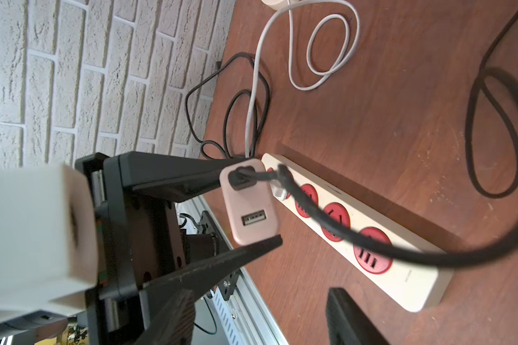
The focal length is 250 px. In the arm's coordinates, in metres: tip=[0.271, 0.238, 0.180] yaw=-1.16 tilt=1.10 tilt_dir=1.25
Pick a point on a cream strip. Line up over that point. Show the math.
Cream strip: pixel (412, 283)
Where the gripper would land: (434, 261)
Offset right in the image ≈ -0.017 m
Offset up in the image ≈ -0.017 m
Image right, in the arm's axes = (cos(yaw), sin(yaw)) = (cos(-1.16), sin(-1.16)) = (0.399, -0.917)
Image up, in the arm's axes = (-sin(yaw), cos(yaw)) = (0.917, 0.399)
Move = offset right · image right + offset up · image up = -0.017 · (0.399, -0.917) + (-0.017) · (0.917, 0.399) = (-0.022, 0.009) m
Target = tip + move = (0.271, 0.238) + (-0.022, 0.009) = (0.249, 0.247) m
Length of the move = √((-0.022)² + 0.009²) = 0.024 m
Lined up already (within 0.02 m)? 0.024 ≥ 0.02, so no
